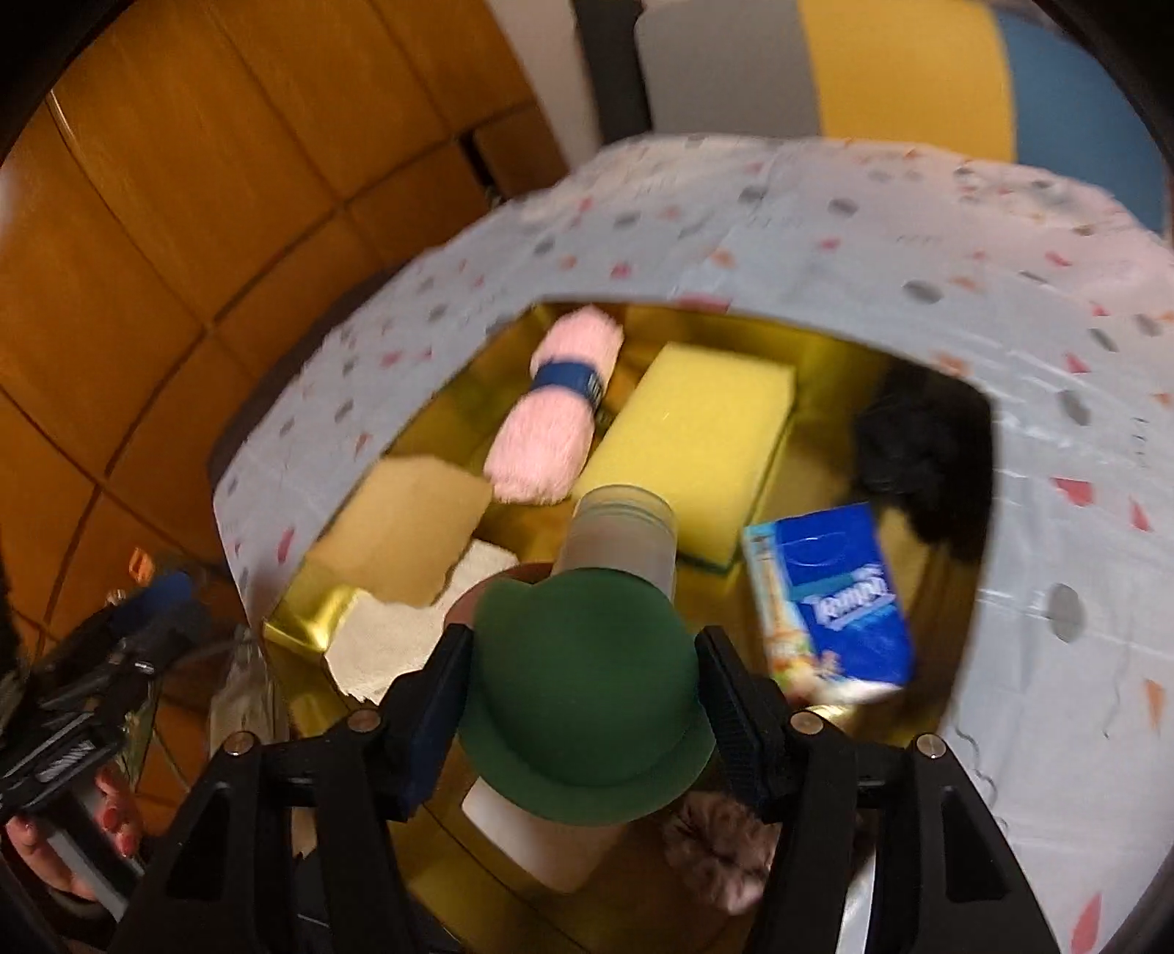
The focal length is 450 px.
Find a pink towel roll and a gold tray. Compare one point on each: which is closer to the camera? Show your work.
Pink towel roll: pixel (540, 448), depth ≈ 21.1 cm
Gold tray: pixel (450, 872), depth ≈ 14.9 cm
Comparison: 14.9 < 21.1
Closer: gold tray
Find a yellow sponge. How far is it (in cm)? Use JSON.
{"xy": [695, 435], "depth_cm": 18.5}
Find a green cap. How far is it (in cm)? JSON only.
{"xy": [585, 720], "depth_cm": 9.1}
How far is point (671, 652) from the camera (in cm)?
10.3
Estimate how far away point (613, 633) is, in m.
0.102
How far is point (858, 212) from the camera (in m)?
0.321
